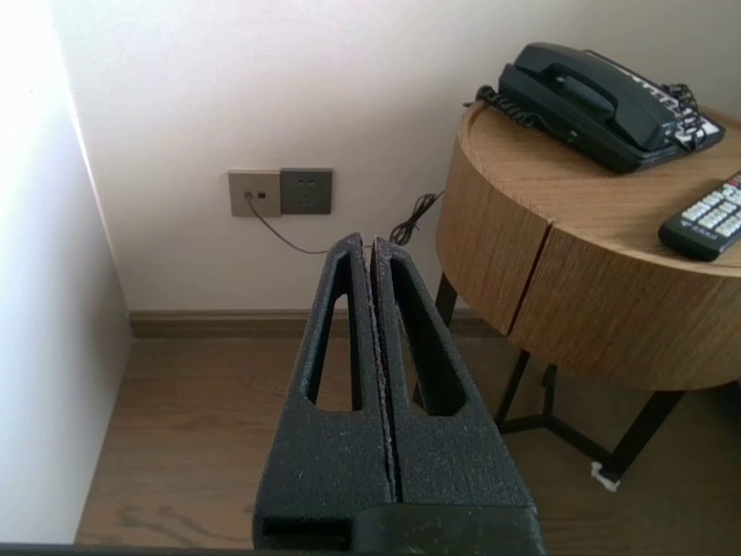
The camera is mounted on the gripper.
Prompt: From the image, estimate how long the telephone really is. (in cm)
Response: I'd put the telephone at 24.3 cm.

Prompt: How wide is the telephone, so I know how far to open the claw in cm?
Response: Best guess: 10.4 cm.

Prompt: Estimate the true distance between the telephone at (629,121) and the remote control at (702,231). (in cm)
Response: Somewhere around 15.9 cm.

